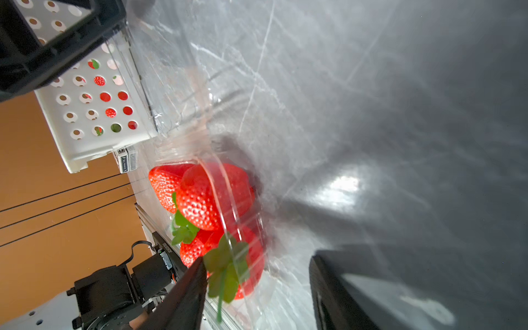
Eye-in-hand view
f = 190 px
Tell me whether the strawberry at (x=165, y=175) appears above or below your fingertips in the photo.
above
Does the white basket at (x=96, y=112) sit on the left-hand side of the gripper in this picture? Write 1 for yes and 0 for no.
1
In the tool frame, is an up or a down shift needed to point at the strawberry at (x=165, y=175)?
up
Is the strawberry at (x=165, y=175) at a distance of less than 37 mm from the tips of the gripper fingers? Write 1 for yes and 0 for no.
0
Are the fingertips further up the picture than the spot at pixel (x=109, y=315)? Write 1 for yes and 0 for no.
1
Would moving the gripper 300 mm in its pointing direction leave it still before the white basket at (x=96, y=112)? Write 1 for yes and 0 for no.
0
